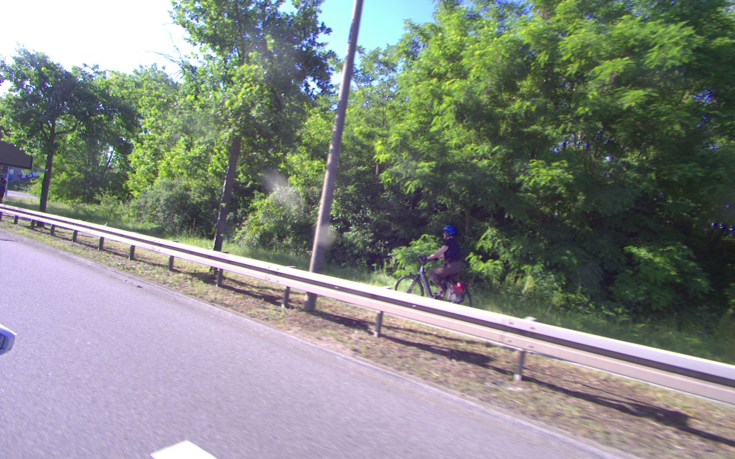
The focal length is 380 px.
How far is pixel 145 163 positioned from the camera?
9965 millimetres

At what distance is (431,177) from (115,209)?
1137 inches

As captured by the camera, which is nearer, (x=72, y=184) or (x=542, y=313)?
(x=542, y=313)

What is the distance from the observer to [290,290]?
6.64 metres

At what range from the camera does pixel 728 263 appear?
38.1 ft

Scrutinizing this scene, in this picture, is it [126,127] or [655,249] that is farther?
[126,127]

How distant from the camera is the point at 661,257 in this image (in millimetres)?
9929

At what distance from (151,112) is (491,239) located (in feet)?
34.2

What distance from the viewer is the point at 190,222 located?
18810 millimetres

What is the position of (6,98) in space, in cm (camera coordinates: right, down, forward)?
(-1274, -480, 1327)

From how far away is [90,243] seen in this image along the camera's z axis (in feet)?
43.5

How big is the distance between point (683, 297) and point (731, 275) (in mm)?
2086

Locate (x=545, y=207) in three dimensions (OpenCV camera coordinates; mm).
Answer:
(5436, -943, 11622)

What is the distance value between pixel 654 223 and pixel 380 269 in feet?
27.8

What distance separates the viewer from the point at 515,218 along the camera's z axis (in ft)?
33.7

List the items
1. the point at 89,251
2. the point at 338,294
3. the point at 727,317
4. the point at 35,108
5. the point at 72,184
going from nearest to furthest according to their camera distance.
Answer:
the point at 338,294 → the point at 727,317 → the point at 89,251 → the point at 35,108 → the point at 72,184

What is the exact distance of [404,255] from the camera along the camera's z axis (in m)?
10.5

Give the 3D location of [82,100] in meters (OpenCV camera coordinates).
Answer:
(-10.69, -5.01, 14.06)

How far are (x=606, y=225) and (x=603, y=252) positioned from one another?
1.21 m

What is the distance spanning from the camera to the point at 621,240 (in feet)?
36.5

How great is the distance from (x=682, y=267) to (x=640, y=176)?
3.05m

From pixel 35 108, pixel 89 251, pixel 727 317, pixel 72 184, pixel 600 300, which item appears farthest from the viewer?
pixel 72 184
